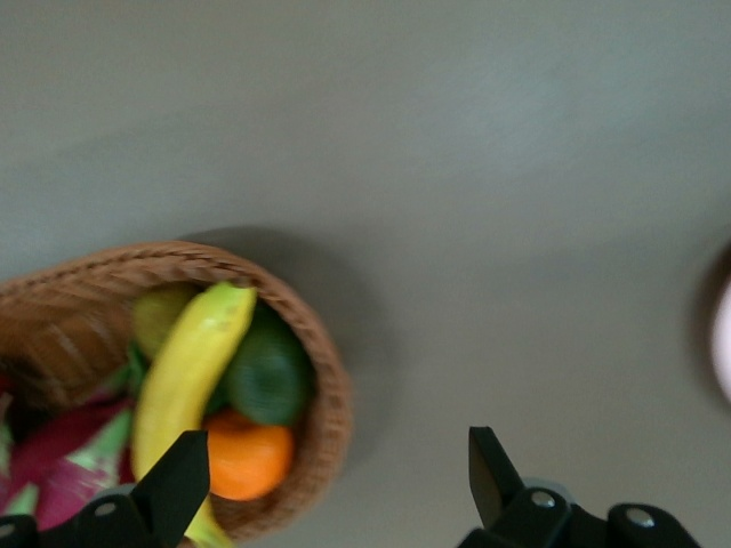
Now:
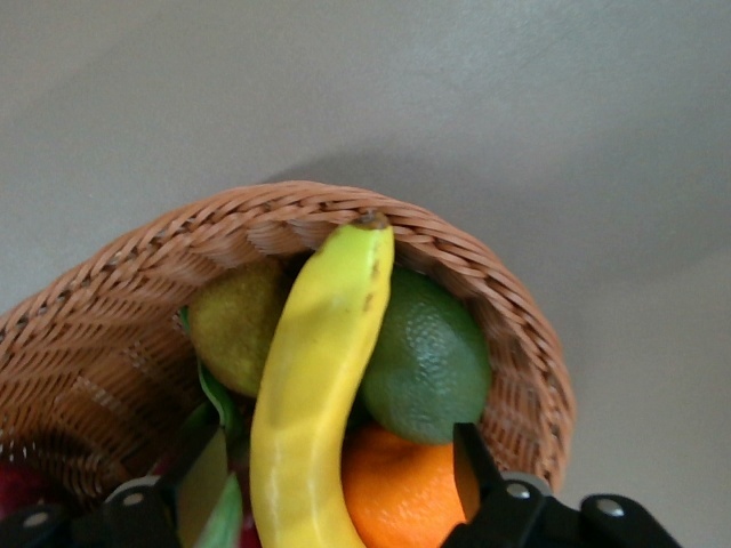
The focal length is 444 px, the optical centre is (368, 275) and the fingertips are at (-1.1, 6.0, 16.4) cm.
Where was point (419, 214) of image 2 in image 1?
[277, 283]
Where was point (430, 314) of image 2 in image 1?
[273, 343]
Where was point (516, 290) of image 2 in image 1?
[325, 342]
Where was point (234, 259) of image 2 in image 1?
[172, 277]
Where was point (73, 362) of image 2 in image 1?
[54, 314]
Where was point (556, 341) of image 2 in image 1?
[344, 380]
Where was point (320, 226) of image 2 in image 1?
[221, 274]
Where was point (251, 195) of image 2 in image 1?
[184, 247]
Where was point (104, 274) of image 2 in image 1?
[89, 269]
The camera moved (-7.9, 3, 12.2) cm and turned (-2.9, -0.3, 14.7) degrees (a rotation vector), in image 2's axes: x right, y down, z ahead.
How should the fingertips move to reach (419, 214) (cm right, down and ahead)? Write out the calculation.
Same point in image 1: (277, 283)
Lens distortion: small
With the camera's turn undone = (277, 283) rotated by (2.9, 0.3, -14.7) degrees = (282, 283)
Shift in x = 282 − 419 = -137 px
Pixels from centre = 282 − 368 = -86 px
Depth = (focal length × move right − pixels from centre × move ahead) / shift = (444 × (-7.9) − (-86) × 12.2) / (-137) = (-3507.6 − (-1049.2)) / (-137) = -2458.4 / (-137) = 17.9 cm
Right of the camera = (x − centre x) × depth / focal length = (419 − 368) × 17.9 / 444 = 2.1 cm
Down from the camera = (y − centre y) × depth / focal length = (214 − 275) × 17.9 / 444 = -2.5 cm
From the fingertips = (right, down, depth) − fingertips = (2.1, -2.5, 17.9) − (-1.1, 6.0, 16.4) = (3.2, -8.5, 1.5) cm
Between the fingers? no
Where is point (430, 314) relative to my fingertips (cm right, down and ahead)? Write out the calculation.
Same point in image 1: (273, 343)
Lens distortion: small
With the camera's turn undone = (273, 343) rotated by (2.9, 0.3, -14.7) degrees = (293, 342)
Shift in x = 293 − 430 = -137 px
Pixels from centre = 293 − 368 = -75 px
Depth = (focal length × move right − pixels from centre × move ahead) / shift = (444 × (-7.9) − (-75) × 12.2) / (-137) = (-3507.6 − (-915)) / (-137) = -2592.6 / (-137) = 18.9 cm
Right of the camera = (x − centre x) × depth / focal length = (430 − 368) × 18.9 / 444 = 2.6 cm
Down from the camera = (y − centre y) × depth / focal length = (314 − 275) × 18.9 / 444 = 1.7 cm
From the fingertips = (right, down, depth) − fingertips = (2.6, 1.7, 18.9) − (-1.1, 6.0, 16.4) = (3.7, -4.3, 2.5) cm
Between the fingers? no
